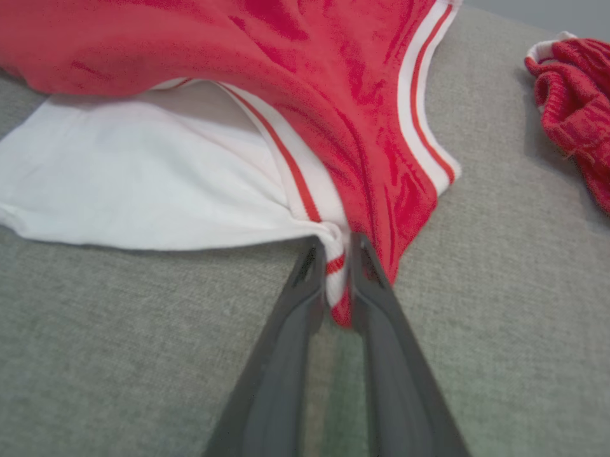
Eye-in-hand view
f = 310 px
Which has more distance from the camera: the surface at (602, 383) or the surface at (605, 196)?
In terms of distance to the camera, between the surface at (605, 196) and the surface at (602, 383) the larger belongs to the surface at (605, 196).

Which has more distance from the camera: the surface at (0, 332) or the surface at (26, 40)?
In terms of distance to the camera, between the surface at (26, 40) and the surface at (0, 332) the larger belongs to the surface at (26, 40).

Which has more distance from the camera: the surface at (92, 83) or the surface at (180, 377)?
In terms of distance to the camera, between the surface at (180, 377) and the surface at (92, 83) the larger belongs to the surface at (92, 83).

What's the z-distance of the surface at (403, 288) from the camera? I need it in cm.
Measured from the camera, the surface at (403, 288) is 10.1 cm away.

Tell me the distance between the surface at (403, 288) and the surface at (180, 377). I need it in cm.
The segment joining the surface at (403, 288) and the surface at (180, 377) has a length of 7.1 cm.

